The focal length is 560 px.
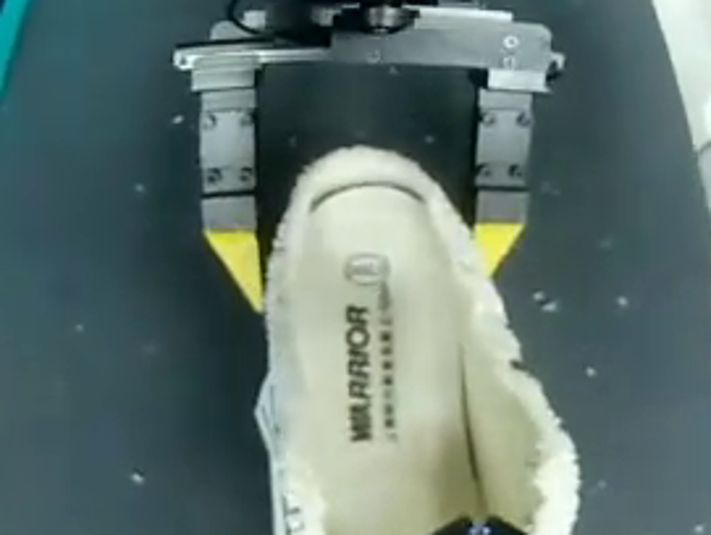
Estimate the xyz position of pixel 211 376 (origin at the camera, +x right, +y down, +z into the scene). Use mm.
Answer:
(-63, 44, 228)

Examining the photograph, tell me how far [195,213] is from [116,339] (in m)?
0.065

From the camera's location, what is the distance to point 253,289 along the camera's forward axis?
0.691 ft

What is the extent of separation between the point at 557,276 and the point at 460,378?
0.076 metres

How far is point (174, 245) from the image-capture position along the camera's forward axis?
24.0 cm

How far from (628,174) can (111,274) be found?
0.253 metres

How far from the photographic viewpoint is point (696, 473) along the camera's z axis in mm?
219

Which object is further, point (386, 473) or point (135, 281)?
point (135, 281)

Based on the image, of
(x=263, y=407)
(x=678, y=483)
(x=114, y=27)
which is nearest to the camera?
(x=263, y=407)

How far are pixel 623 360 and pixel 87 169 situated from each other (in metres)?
0.272

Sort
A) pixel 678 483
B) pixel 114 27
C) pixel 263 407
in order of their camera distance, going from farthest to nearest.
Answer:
pixel 114 27, pixel 678 483, pixel 263 407

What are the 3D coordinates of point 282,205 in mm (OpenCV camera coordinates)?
(-33, -27, 244)

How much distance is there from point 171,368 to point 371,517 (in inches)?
4.13

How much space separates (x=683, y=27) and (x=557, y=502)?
1.491 m

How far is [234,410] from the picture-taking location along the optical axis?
22.5 cm

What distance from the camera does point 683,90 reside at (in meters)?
1.125

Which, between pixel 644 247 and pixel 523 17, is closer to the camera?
pixel 644 247

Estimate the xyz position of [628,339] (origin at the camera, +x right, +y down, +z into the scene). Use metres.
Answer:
(0.126, 0.032, 0.233)

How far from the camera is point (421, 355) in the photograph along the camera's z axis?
204mm

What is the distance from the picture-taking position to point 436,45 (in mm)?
173

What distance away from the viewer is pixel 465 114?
256mm

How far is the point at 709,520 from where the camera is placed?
0.214m

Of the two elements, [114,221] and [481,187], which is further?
[114,221]
